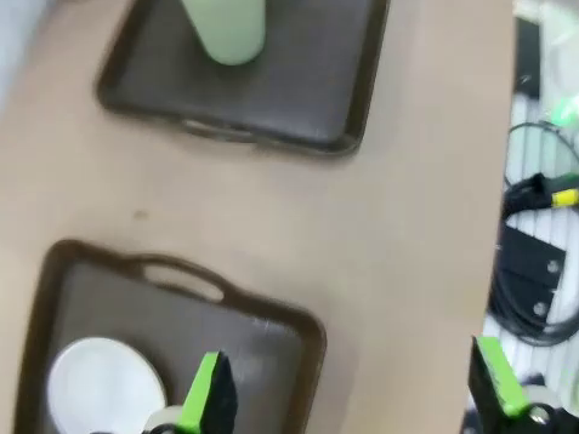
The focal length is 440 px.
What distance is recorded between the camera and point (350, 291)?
410 mm

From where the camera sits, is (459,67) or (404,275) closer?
(404,275)

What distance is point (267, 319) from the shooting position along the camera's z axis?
1.315 ft

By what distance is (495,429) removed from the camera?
9.7cm

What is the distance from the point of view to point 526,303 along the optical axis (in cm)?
53.0

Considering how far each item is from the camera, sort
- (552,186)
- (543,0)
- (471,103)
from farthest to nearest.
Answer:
(543,0), (552,186), (471,103)

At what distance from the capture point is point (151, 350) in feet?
1.30

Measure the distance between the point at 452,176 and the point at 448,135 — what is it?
4.6 cm

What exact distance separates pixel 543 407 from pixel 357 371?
323 mm

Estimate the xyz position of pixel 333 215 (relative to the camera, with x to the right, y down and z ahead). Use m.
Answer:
(0.042, -0.002, 0.423)

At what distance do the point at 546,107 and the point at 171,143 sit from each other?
0.56 metres

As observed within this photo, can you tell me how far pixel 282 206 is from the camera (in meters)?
0.42

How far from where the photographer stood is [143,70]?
0.45 metres

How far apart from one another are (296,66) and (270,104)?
53 mm

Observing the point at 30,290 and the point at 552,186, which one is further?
the point at 552,186

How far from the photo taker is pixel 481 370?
11.7 cm

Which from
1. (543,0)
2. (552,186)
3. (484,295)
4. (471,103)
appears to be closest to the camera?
(484,295)

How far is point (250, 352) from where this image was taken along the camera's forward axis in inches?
15.59

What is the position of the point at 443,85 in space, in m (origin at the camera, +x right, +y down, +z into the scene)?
(0.167, -0.145, 0.448)

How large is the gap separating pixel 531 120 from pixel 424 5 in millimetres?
270

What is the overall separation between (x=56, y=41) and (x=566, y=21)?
31.35 inches

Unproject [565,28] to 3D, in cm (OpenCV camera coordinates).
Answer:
(46.8, -32.6, 60.2)

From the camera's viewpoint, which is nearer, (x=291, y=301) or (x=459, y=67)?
(x=291, y=301)
